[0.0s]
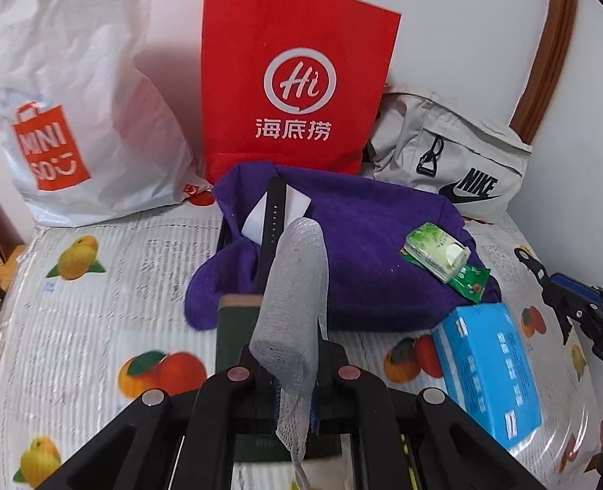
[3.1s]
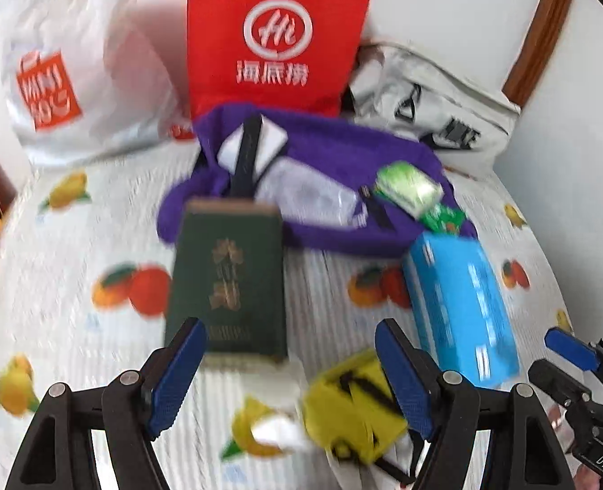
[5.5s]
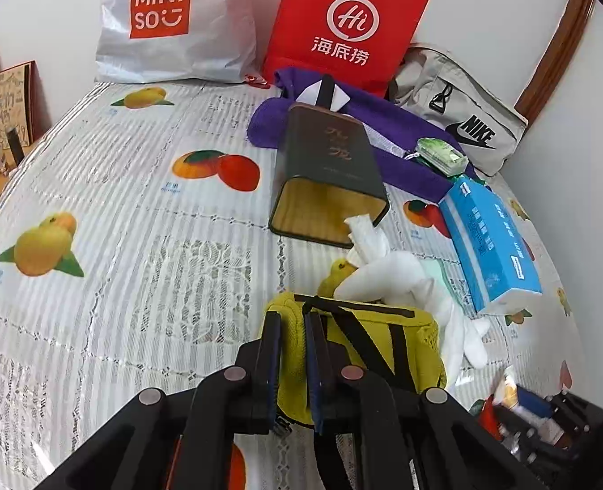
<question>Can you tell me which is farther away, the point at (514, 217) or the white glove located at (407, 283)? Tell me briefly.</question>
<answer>The point at (514, 217), by depth.</answer>
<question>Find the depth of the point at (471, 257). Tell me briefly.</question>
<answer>Somewhere near 10.3in.</answer>
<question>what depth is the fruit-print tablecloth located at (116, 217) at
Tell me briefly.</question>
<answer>I'd estimate 7.0in.</answer>
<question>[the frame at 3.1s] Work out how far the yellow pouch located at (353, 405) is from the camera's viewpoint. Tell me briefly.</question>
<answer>Around 5.8in.</answer>
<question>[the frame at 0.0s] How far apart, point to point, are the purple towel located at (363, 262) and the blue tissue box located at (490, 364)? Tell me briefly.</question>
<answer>Looks like 7.2in.</answer>
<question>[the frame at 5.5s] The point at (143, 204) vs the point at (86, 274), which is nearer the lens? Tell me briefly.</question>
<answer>Looks like the point at (86, 274).</answer>
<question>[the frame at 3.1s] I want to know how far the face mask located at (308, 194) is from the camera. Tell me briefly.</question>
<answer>Around 11.8in.</answer>
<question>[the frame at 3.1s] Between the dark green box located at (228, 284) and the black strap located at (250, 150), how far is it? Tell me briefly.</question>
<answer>6.6in or so.</answer>
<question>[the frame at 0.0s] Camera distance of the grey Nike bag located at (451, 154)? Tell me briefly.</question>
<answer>Maybe 14.0in.</answer>
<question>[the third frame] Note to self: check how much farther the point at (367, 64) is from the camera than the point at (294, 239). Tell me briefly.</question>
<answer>by 6.6in</answer>
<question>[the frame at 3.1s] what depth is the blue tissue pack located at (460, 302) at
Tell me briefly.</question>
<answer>I'd estimate 8.2in.</answer>
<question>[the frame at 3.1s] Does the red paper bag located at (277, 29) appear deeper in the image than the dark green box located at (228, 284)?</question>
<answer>yep</answer>
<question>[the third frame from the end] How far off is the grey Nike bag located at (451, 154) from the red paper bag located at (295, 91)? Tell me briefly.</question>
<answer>It comes to 9.7in.</answer>
